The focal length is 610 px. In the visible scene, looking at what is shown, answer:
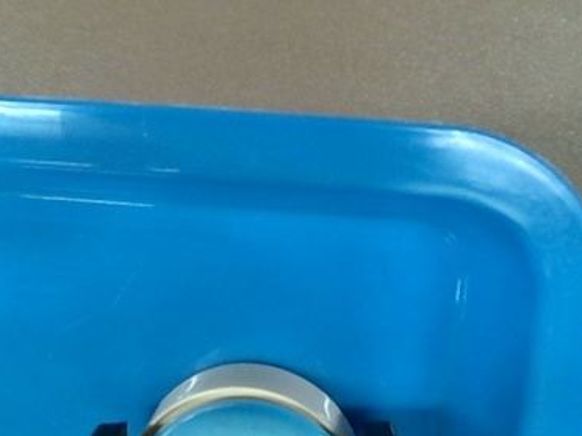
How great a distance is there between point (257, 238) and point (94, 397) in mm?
63

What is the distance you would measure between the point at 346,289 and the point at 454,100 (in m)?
0.05

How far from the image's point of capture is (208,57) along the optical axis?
0.15 m

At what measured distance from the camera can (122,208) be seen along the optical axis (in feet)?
0.51

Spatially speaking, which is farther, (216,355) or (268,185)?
(216,355)

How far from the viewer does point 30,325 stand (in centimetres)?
16.1

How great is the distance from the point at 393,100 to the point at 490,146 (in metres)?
0.04

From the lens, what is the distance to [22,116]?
0.395ft

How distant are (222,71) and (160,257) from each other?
50 millimetres

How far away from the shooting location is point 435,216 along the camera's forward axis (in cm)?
14.2

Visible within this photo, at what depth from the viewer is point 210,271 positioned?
156 mm

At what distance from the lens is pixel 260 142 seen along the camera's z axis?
0.12 meters

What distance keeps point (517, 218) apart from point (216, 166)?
0.199ft

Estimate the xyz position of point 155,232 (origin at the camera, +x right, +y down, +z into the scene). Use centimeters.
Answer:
(-3.5, 0.4, 15.5)

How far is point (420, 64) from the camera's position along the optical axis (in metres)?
0.15

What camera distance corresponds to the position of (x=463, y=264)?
0.490 ft

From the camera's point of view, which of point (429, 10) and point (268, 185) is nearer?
point (268, 185)

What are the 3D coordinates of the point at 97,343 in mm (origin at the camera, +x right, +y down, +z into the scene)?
(-52, 33, 160)

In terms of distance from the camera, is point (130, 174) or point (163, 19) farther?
point (163, 19)

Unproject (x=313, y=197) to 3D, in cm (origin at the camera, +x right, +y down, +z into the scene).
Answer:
(0.5, -0.5, 14.6)

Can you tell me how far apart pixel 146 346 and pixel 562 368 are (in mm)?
101
